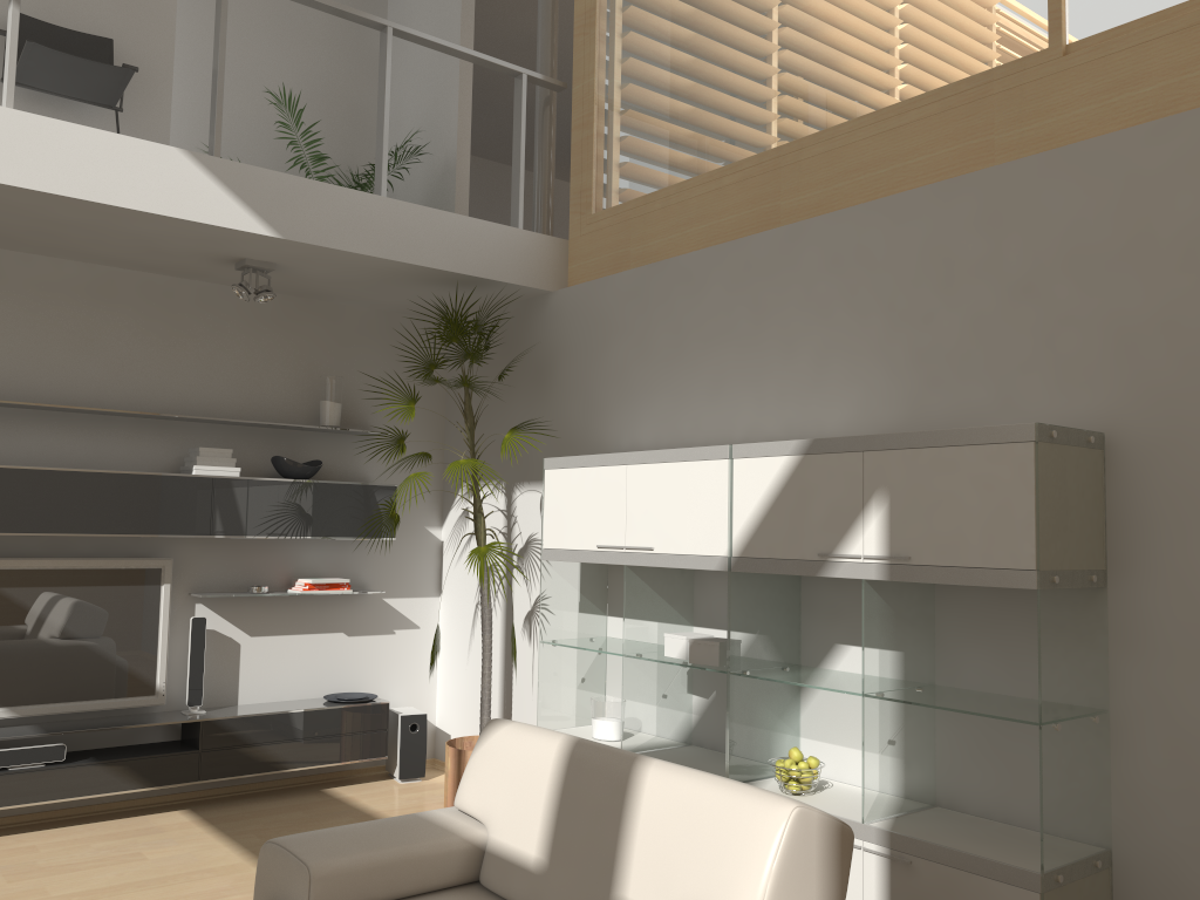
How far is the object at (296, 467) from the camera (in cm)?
563.8
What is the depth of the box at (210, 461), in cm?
535.7
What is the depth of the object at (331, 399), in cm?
582.4
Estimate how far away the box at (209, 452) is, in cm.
536.0
